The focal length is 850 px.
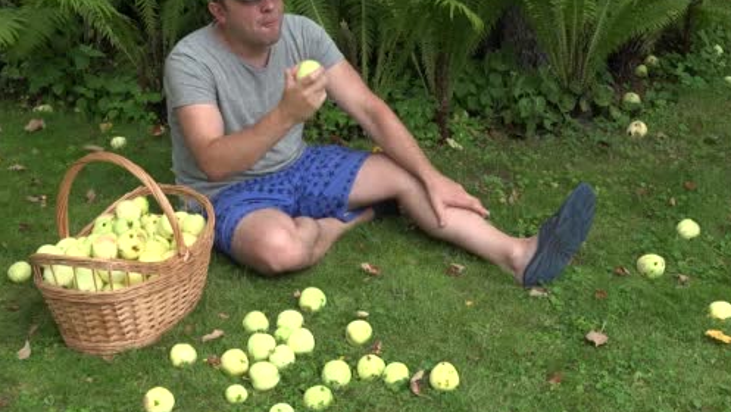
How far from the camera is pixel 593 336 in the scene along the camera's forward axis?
3834 millimetres

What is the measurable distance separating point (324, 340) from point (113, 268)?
0.99 metres

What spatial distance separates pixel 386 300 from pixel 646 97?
3.37 meters

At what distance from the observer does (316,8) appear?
5682 millimetres

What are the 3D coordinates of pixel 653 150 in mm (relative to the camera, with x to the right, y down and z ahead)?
(2021, -387, 5907)

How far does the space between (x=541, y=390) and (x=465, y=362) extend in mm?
358

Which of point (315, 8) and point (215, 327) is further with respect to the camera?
point (315, 8)

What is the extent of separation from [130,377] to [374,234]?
1.66 metres

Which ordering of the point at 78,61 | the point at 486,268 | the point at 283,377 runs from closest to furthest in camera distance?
the point at 283,377, the point at 486,268, the point at 78,61

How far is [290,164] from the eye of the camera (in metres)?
4.56

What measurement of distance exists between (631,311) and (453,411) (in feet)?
3.89

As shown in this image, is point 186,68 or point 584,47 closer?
point 186,68

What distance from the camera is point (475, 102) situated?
20.4 feet

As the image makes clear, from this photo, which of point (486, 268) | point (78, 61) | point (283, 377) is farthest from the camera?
point (78, 61)

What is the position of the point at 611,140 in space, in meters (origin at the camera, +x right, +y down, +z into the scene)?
(1.73, -0.46, 5.96)

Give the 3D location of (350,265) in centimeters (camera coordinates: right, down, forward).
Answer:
(-8, 32, 452)

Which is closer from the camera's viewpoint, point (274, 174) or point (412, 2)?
point (274, 174)

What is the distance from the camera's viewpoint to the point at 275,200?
14.4 ft

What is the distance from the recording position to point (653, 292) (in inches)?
166

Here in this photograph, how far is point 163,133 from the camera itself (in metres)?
6.16

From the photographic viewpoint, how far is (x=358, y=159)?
4.61 m

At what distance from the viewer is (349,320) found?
4042mm

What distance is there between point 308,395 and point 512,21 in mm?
3922
